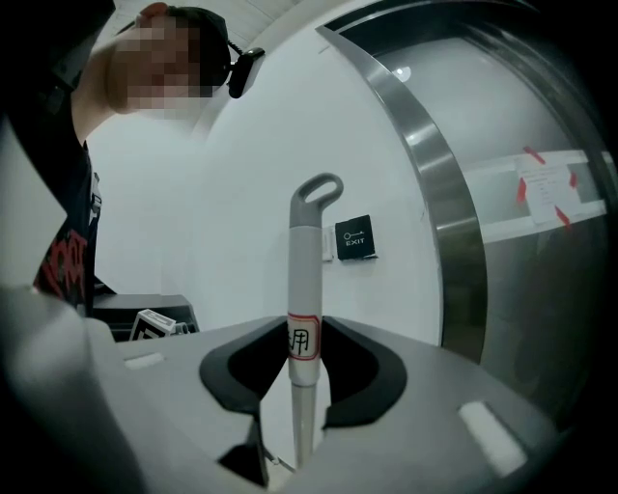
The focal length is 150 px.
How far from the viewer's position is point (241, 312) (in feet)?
1.861

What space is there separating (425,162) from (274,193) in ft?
1.419

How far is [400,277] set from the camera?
0.822 ft

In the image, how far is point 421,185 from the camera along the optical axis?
0.741 feet

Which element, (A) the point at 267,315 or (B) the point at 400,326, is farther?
(A) the point at 267,315

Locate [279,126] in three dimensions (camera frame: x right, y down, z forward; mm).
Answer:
(-125, -493, 500)

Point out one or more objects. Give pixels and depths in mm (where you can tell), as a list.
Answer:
- metal-framed glass door (455, 211)
- black exit sign (353, 236): 304 mm
- broom (305, 260)

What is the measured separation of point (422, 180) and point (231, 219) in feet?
2.397

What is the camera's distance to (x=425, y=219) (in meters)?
0.227

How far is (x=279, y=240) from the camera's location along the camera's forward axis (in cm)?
45.2

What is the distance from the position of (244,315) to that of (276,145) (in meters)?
0.705

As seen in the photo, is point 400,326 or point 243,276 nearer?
point 400,326

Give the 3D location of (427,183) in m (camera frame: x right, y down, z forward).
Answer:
(0.200, -0.105, 0.198)

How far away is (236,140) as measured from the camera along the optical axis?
2.431ft

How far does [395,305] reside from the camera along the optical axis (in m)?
0.250

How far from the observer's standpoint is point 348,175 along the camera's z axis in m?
0.328

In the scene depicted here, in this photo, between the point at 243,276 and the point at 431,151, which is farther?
the point at 243,276

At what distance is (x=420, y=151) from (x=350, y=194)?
0.561ft
